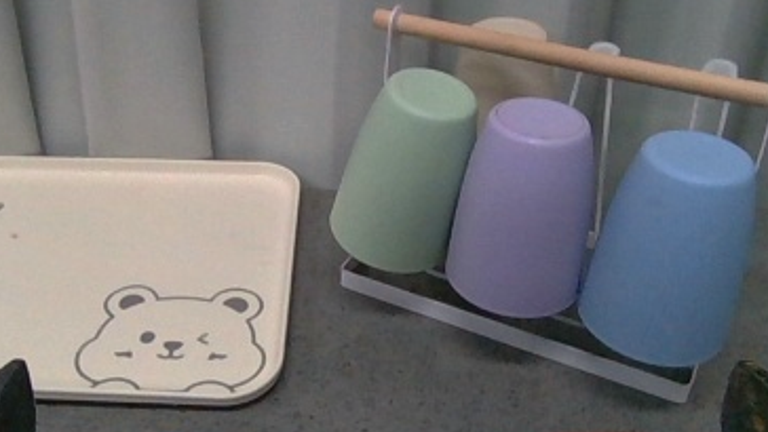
Is the gripper located right or left of the cup rack located at x=560, y=340 in the camera view?
left
In the direction the gripper is pointing, would moving 20 cm take the fingertips beyond the cup rack located at x=560, y=340? Reply YES or NO.
NO
